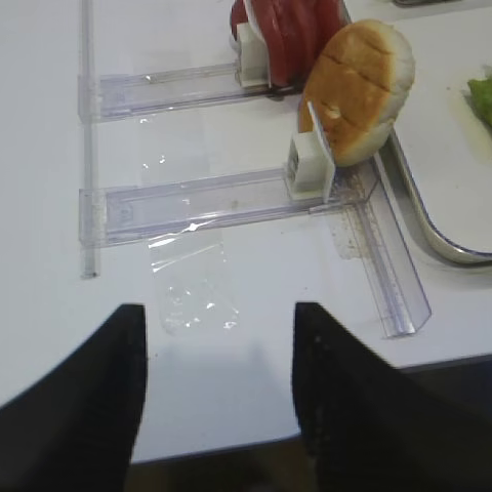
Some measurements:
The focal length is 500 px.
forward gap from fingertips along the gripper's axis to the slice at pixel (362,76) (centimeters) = 19.2
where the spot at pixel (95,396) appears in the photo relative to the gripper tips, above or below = below
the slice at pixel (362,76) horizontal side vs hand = right
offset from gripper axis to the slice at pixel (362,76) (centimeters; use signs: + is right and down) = (8.3, -4.3)
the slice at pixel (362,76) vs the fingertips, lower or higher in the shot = higher
